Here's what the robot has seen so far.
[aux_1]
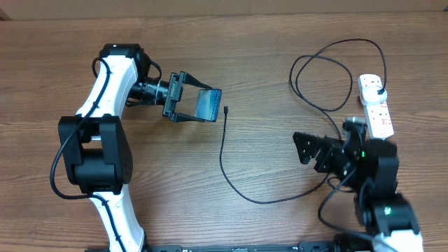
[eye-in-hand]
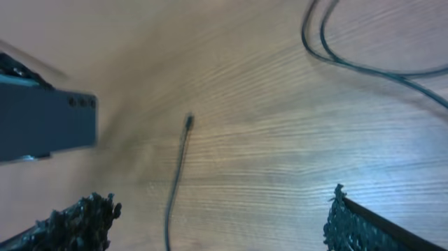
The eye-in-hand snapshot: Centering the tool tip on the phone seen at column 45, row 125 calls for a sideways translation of 19.9 cm to the left.
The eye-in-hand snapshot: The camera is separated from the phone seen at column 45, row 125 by 25.1 cm.
